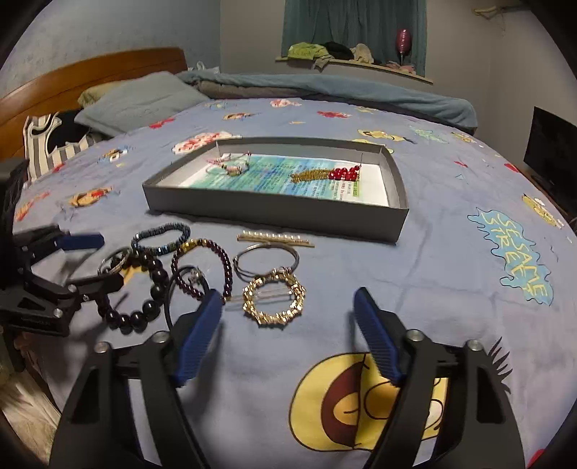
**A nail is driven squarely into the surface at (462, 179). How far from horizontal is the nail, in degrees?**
90 deg

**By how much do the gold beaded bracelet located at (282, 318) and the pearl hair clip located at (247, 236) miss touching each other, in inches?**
1.4 in

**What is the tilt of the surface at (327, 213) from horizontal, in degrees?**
89 deg

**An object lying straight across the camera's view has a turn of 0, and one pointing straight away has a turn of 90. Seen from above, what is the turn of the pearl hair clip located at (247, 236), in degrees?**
12 deg

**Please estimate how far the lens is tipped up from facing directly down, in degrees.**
50 deg

